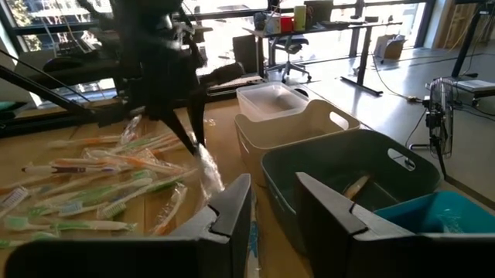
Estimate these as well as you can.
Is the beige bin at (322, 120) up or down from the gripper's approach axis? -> down
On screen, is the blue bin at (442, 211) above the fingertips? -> no
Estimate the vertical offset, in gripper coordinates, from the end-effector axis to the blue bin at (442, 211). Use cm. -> down 12.9
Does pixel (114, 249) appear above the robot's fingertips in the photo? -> no
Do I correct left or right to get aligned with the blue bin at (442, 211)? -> right
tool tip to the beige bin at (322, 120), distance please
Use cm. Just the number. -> 43.6
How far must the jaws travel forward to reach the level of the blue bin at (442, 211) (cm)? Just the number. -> 15.0
